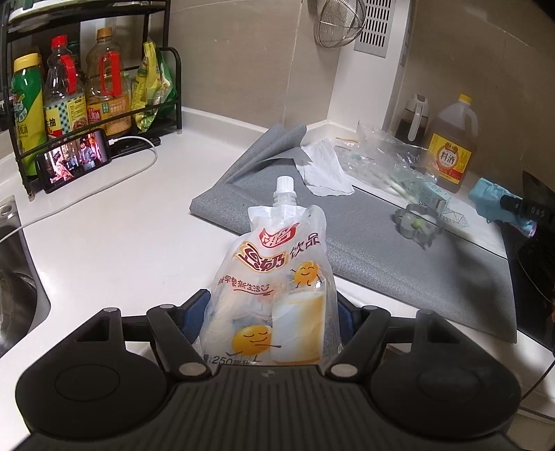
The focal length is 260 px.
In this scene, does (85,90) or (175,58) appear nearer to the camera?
(85,90)

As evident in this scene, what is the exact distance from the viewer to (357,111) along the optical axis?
1.956ft

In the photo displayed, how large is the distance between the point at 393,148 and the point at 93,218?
20.65 inches

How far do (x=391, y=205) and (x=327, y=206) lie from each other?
135 millimetres

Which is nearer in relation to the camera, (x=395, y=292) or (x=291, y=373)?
(x=291, y=373)

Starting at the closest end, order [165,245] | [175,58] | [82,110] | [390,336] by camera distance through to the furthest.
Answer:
[390,336], [165,245], [82,110], [175,58]

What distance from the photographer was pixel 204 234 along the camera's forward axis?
323 millimetres

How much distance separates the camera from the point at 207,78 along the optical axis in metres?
0.521

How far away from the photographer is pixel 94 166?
426 millimetres

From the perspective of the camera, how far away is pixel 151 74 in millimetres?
443

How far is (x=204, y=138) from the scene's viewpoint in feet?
1.909

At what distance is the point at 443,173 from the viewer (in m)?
0.558

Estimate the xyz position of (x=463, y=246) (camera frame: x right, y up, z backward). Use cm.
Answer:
(32.7, -2.5, -35.4)

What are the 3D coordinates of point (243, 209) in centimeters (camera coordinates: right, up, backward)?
(-3.4, 2.9, -33.6)

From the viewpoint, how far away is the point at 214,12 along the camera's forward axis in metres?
0.417

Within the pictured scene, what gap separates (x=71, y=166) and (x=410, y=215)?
0.629 meters

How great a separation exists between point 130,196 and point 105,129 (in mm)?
201
